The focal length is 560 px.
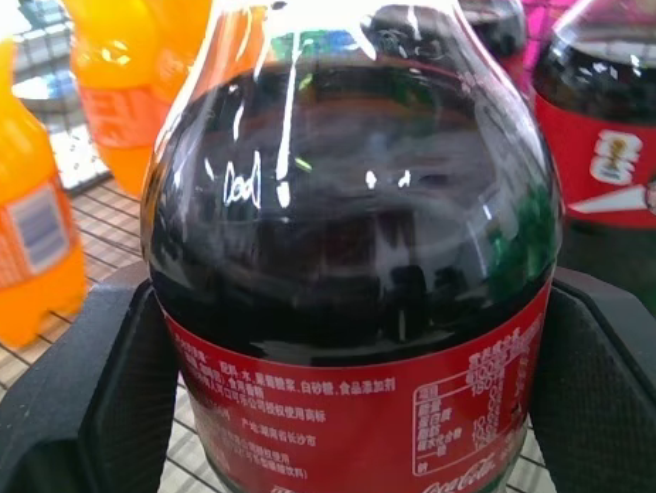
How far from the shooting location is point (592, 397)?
7.2cm

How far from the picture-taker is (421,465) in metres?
0.069

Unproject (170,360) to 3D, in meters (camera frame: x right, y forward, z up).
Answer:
(-0.023, 0.079, -0.016)

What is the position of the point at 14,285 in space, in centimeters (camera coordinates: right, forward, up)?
(-12.7, 21.6, -1.6)

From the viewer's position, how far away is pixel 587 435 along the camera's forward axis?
0.073 meters

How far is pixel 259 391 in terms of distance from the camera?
0.064 metres

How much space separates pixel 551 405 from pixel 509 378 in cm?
1.5

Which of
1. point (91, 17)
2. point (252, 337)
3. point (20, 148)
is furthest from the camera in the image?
point (91, 17)

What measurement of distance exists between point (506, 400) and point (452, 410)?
0.033 feet

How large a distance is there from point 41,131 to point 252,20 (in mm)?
176

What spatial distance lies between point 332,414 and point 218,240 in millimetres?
23

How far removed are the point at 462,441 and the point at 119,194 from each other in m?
0.309

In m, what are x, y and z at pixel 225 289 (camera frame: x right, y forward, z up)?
(-0.011, 0.061, -0.005)

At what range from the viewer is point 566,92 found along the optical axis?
0.166 metres

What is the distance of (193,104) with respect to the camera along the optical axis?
0.072m

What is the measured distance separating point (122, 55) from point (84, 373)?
9.29 inches

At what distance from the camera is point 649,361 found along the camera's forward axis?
6.6 cm

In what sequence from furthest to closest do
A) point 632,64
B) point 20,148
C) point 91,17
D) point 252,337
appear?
1. point 91,17
2. point 20,148
3. point 632,64
4. point 252,337

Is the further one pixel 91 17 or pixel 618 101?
pixel 91 17

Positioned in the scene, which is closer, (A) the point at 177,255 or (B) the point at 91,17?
(A) the point at 177,255

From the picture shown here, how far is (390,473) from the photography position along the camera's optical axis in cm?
6.8

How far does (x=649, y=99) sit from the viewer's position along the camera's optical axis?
15.4cm

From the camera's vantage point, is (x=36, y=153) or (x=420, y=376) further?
(x=36, y=153)
